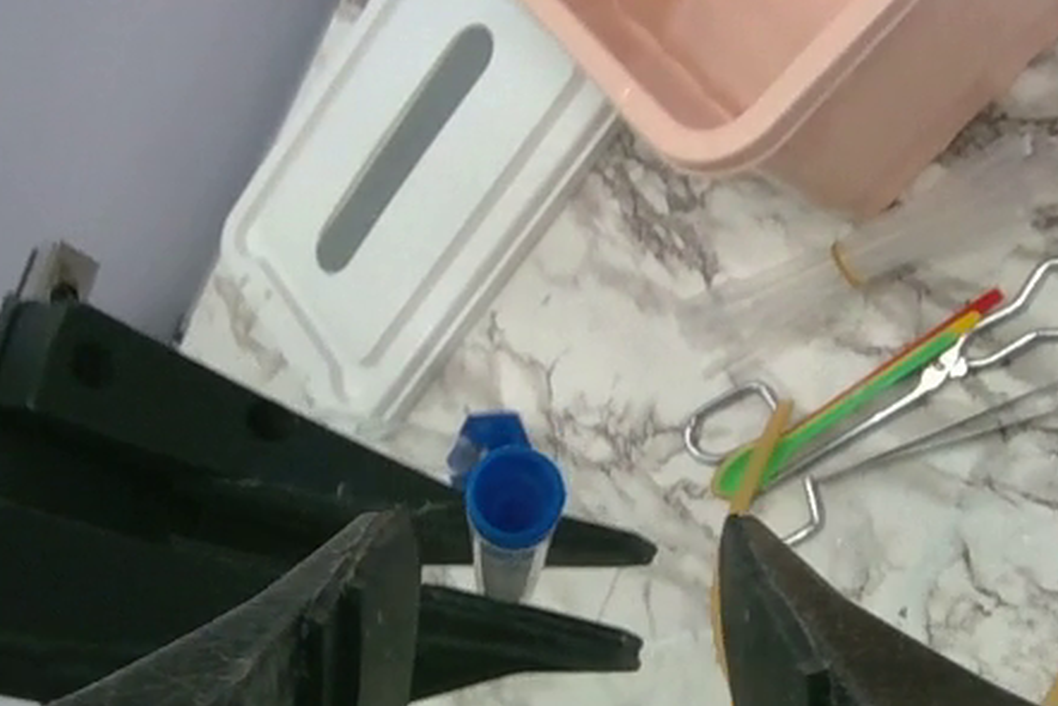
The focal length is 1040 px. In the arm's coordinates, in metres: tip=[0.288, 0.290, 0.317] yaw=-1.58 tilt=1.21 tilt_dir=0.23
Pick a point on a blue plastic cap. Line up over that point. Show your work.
Blue plastic cap: pixel (515, 496)
Going straight down, the gripper lands at: (565, 533)
Error right in the picture ≈ -0.002 m
Error up in the picture ≈ 0.004 m
Picture right, in the arm's axes = (cos(yaw), sin(yaw)) = (cos(-1.58), sin(-1.58)) = (-0.009, -1.000)
Picture up, in the arm's axes = (-sin(yaw), cos(yaw)) = (1.000, -0.009)
Move = error right * picture right + error up * picture up = -0.002 * (-0.009, -1.000) + 0.004 * (1.000, -0.009) = (0.004, 0.002) m
Goal = tip + move = (0.288, 0.290) + (0.004, 0.002) = (0.292, 0.292) m
Distance to move = sqrt(0.004^2 + 0.002^2) = 0.004 m
Already lined up (within 0.02 m)? 0.004 < 0.02, so yes
